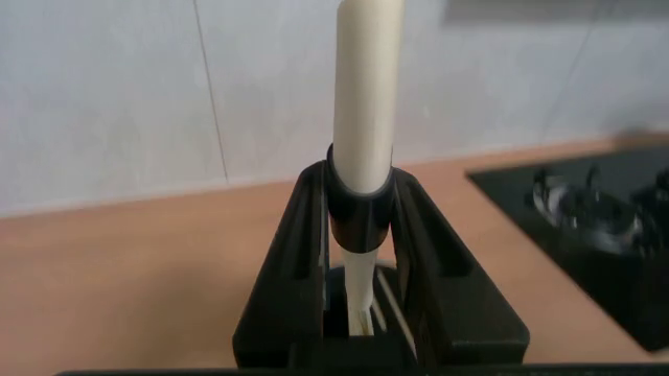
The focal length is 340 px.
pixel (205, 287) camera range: 48.4 centimeters
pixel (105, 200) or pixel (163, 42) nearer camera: Pixel (163, 42)
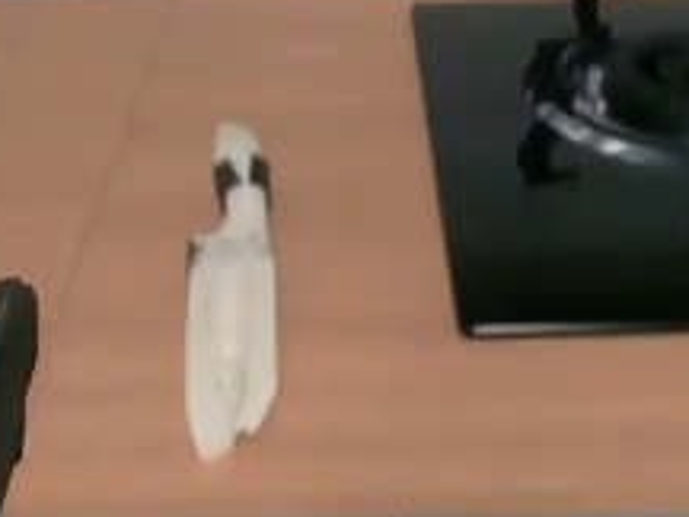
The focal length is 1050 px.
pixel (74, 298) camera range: 50.6 centimeters
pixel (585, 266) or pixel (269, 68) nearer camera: Pixel (585, 266)
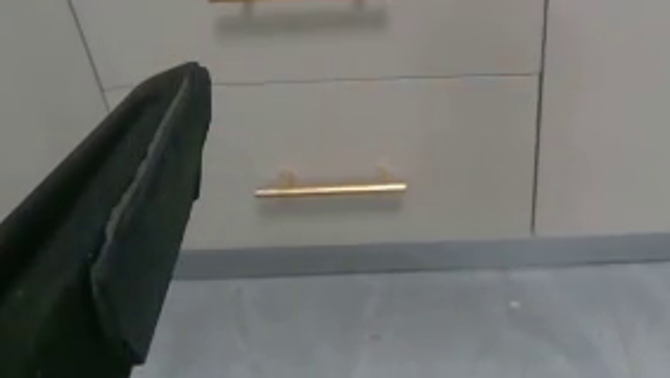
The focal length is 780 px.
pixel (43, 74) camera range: 77.1 centimeters
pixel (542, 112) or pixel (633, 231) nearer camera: Pixel (542, 112)
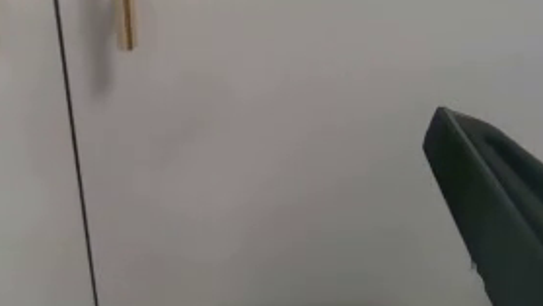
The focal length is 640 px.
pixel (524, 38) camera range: 42.9 centimeters
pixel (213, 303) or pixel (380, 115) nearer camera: Pixel (380, 115)
